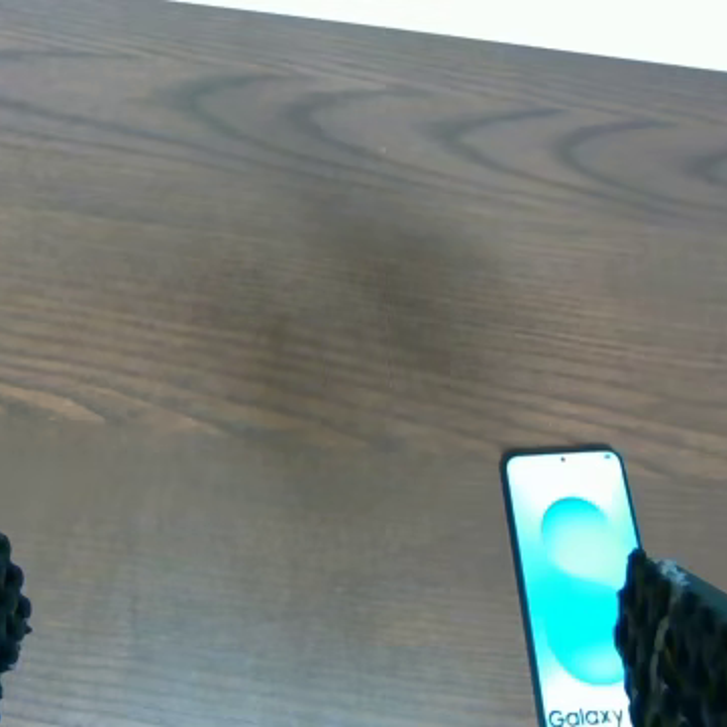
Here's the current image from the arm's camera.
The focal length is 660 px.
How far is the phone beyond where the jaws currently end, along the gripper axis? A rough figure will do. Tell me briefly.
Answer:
Approx. 230mm.
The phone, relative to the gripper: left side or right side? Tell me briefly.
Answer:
The phone? right.
